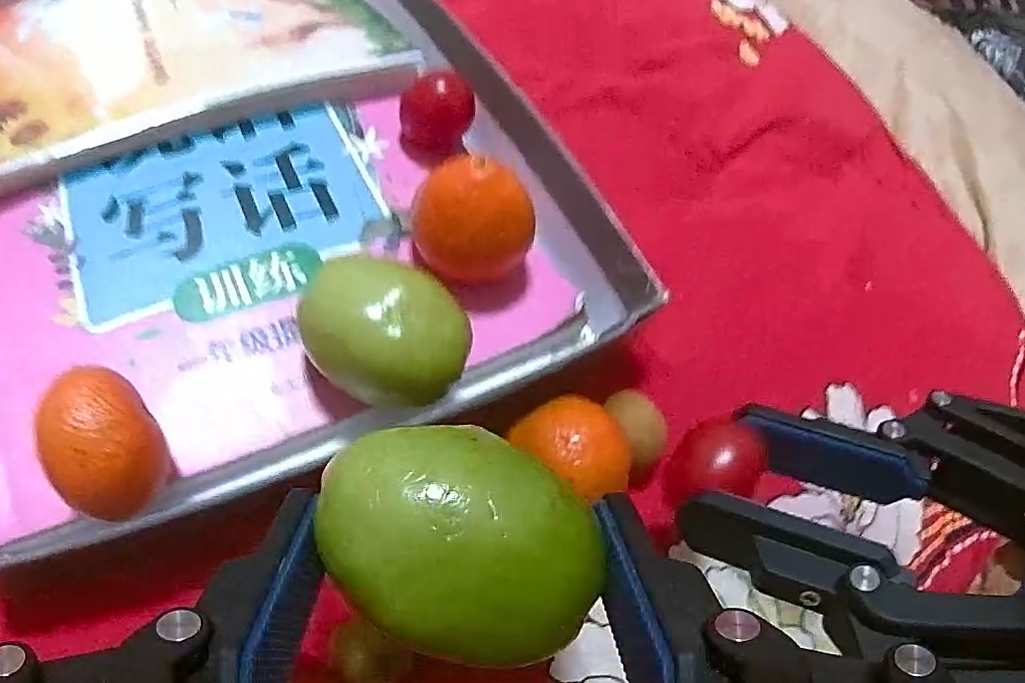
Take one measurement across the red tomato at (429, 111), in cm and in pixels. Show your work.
Actual size: about 2.9 cm
Endpoints: (401, 111), (475, 111)
Apparent size = 475 - 401 = 74 px
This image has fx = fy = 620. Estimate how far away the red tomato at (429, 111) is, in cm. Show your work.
Distance from the camera = focal length * actual size / apparent size = 620 * 2.9 / 74 = 24.3 cm
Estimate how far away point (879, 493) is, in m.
0.137
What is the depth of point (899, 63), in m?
0.464
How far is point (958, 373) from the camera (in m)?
0.264
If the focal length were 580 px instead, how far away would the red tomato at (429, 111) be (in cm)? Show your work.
Distance from the camera = focal length * actual size / apparent size = 580 * 2.9 / 74 = 22.7 cm
